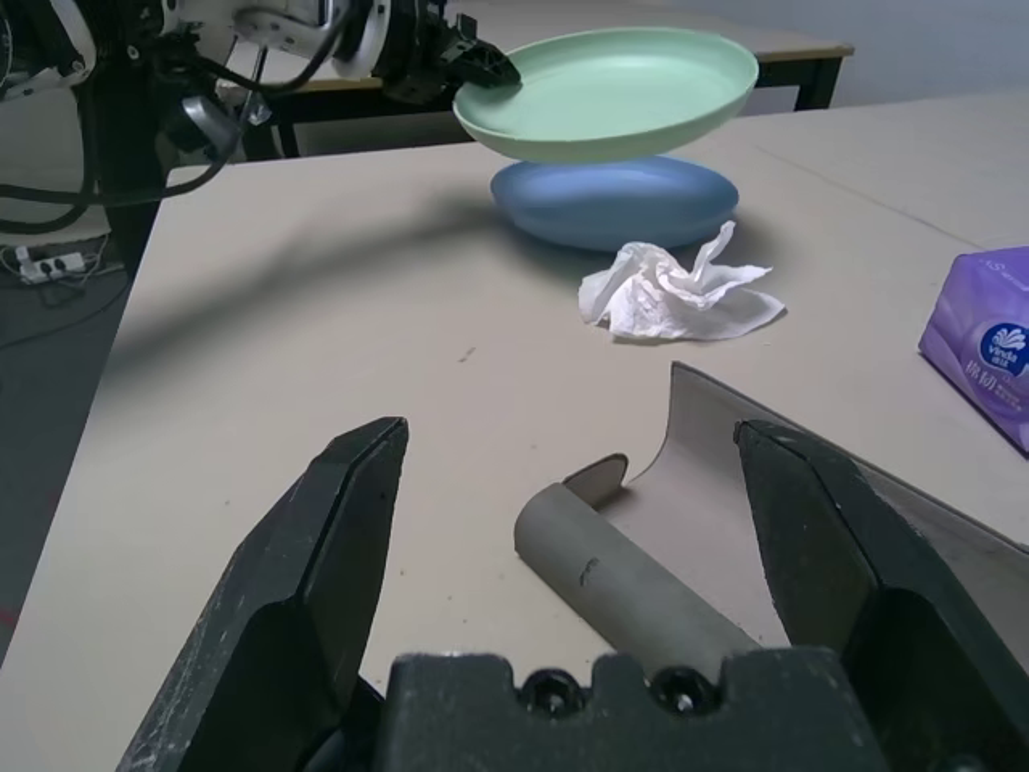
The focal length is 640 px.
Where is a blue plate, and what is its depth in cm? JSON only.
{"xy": [614, 200], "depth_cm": 52.8}
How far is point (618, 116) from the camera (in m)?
0.422
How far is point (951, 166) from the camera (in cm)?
64.0
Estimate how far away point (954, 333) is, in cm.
31.7
